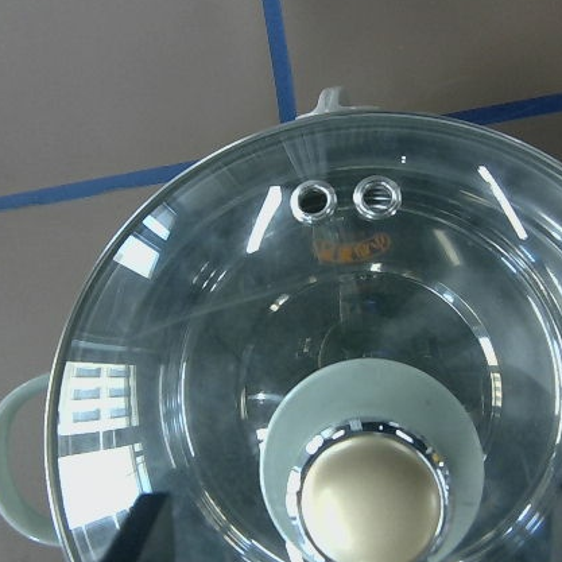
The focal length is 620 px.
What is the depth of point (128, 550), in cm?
11.7
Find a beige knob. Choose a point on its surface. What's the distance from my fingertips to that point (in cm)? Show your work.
Where the fingertips would meet: pixel (359, 500), depth ~ 16.0 cm
Beige knob: pixel (369, 499), depth ~ 16.5 cm
Ahead = object depth - fingertip depth = 16.5 - 16.0 = 0.5 cm
Right of the fingertips ~ 0.3 cm
Down from the fingertips ~ 0.2 cm
Straight-line distance = sqrt(ahead**2 + right**2 + down**2) = sqrt(0.5**2 + 0.3**2 + 0.2**2) = 0.6 cm
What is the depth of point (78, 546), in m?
0.234
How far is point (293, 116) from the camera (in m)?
0.360
